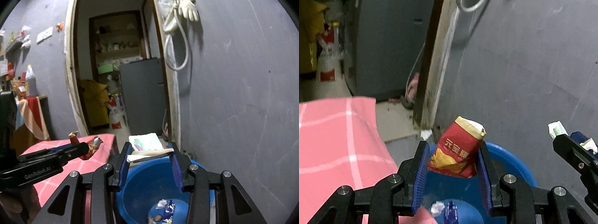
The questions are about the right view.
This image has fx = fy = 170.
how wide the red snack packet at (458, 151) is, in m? 0.026
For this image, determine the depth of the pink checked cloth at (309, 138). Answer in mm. 202
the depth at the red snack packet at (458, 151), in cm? 10.7
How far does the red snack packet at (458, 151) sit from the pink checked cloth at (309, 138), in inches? 9.8
